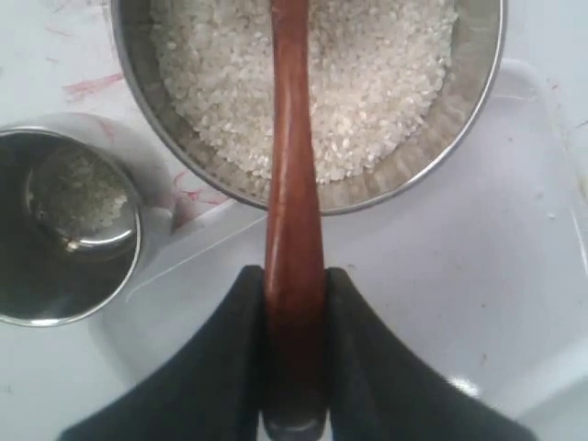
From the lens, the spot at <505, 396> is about 26.4 cm away.
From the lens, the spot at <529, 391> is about 26.6 cm away.
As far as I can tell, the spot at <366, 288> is 24.2 cm from the camera.
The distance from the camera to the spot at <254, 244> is 23.0 cm.
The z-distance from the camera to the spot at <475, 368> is 25.8 cm.
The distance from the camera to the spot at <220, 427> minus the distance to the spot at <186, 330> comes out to -17.5 cm.
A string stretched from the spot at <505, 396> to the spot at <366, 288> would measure 10.9 cm.
